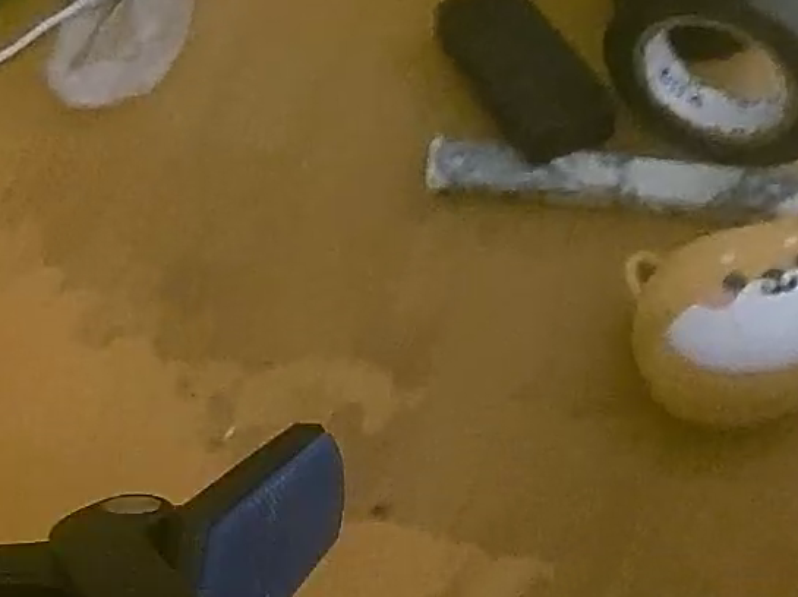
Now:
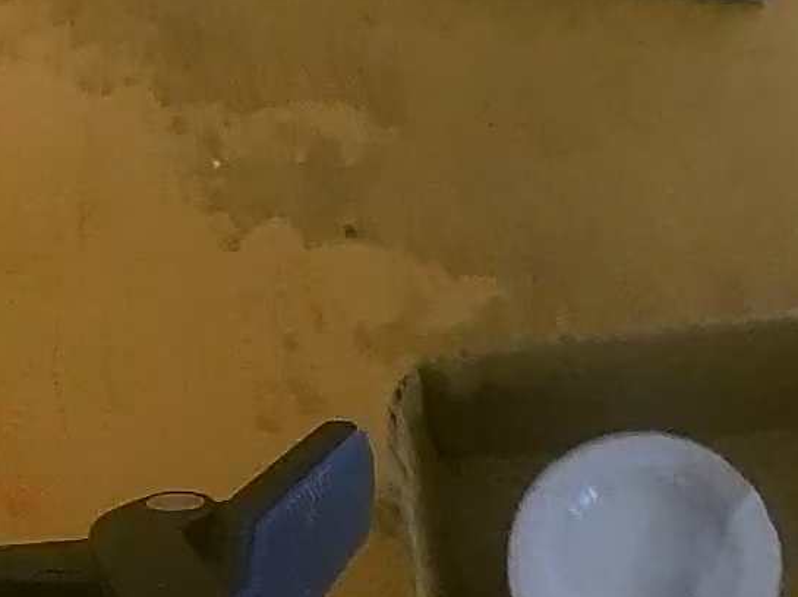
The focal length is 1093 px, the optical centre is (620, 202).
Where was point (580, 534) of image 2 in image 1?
out of view
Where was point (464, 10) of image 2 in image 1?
[487, 249]
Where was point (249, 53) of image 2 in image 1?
[256, 302]
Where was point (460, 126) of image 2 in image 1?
[489, 386]
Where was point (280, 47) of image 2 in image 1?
[289, 295]
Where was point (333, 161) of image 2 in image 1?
[355, 430]
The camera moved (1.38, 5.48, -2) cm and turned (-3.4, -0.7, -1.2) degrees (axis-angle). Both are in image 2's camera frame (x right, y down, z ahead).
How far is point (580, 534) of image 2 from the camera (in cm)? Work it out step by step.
Match in image 1: out of view, so can't triangulate
Estimated depth ≈ 20.3 cm
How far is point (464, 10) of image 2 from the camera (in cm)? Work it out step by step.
Match in image 1: (487, 249)
Lens distortion: small
Without the rotation = (487, 249) rotated by (3.4, 0.7, 1.2) degrees = (500, 181)
Shift in y = 181 - 10 = 171 px
Pixels from centre = 181 - 202 = -21 px
Depth = (focal length · move down - pixels from centre · move ahead) / shift = (1093 · 5.48 - (-21) · (-2)) / 171 = (5989.64 - 42) / 171 = 5947.64 / 171 = 34.8 cm
